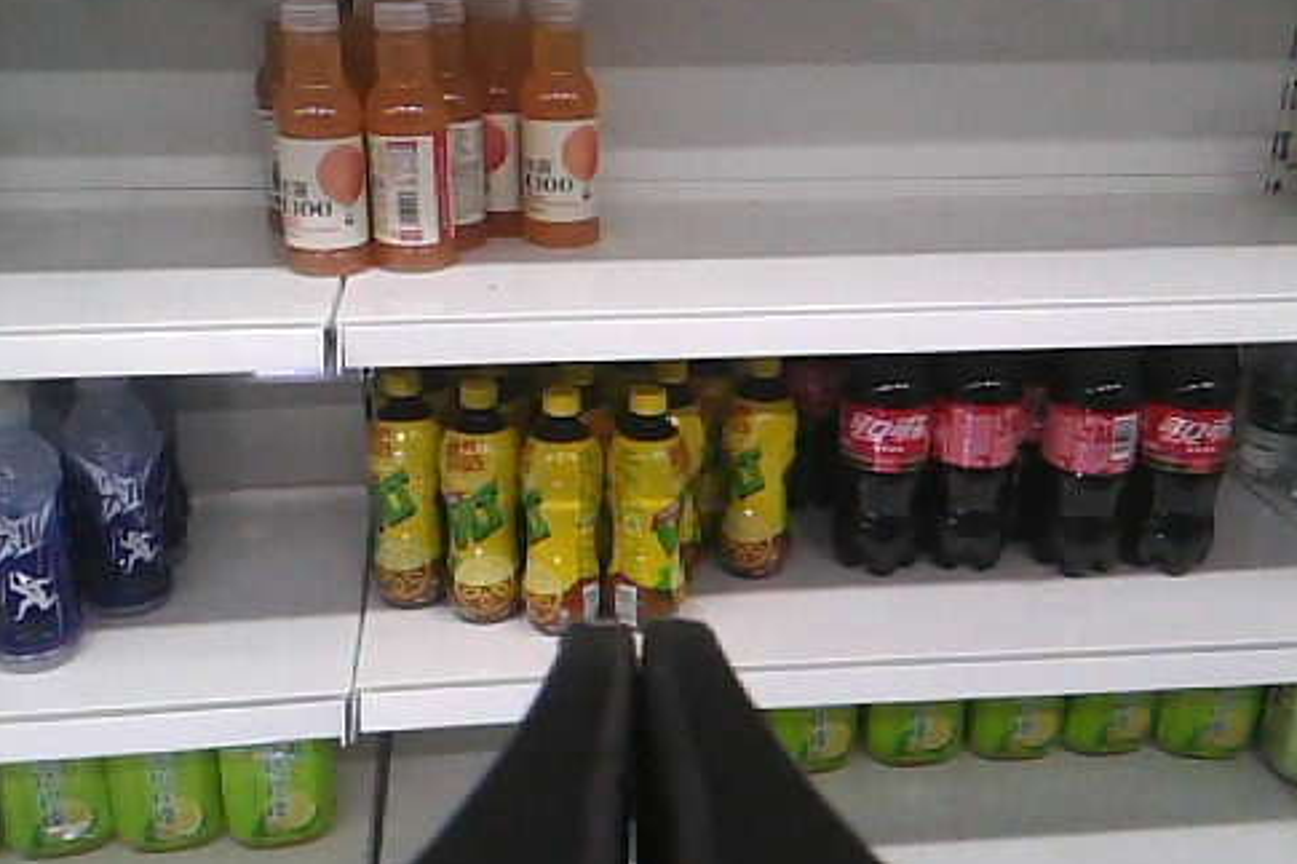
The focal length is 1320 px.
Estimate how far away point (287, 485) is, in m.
1.333
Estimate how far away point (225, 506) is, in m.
1.292
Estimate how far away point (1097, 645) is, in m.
1.090
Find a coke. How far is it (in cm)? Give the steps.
Position in the image: (1167, 498)
Opposite edges: (1140, 452), (1225, 465)
Span in the image = √((1225 − 1140)² + (465 − 452)²) = 86 px
Actual span ≈ 7.3 cm
Distance = focal length × actual span / span in the image = 1320 × 7.3 / 86 = 112.0 cm
